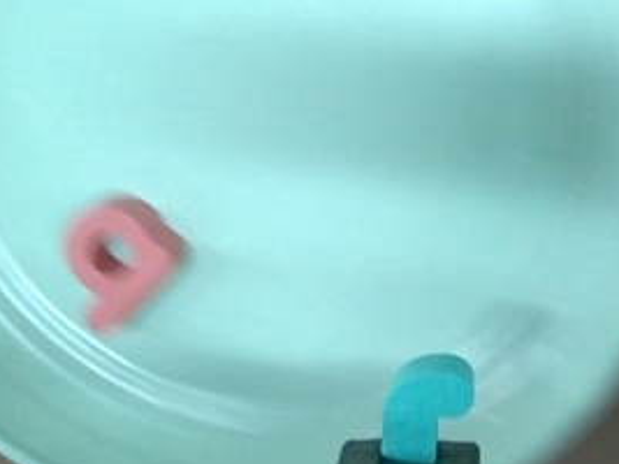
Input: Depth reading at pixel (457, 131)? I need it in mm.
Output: 194 millimetres.
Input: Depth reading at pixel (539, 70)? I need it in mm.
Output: 183 millimetres.
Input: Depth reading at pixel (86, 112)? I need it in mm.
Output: 219 millimetres.
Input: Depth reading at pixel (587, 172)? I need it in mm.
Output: 184 millimetres.
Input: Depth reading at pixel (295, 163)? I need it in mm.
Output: 208 millimetres.
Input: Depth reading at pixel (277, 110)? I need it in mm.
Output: 205 millimetres.
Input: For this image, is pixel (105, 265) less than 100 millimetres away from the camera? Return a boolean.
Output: False
